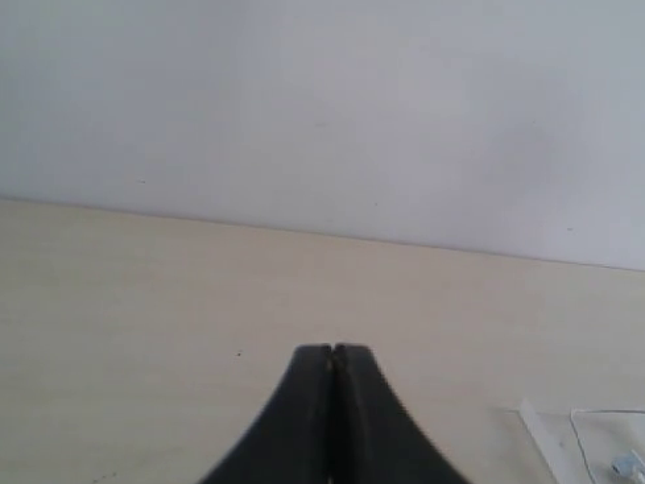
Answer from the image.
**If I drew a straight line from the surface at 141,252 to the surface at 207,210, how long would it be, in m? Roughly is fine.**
0.10

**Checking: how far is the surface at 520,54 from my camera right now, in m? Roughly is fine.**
0.66

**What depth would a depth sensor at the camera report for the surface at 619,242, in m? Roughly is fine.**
0.80

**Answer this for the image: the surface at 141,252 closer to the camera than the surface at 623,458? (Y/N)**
N

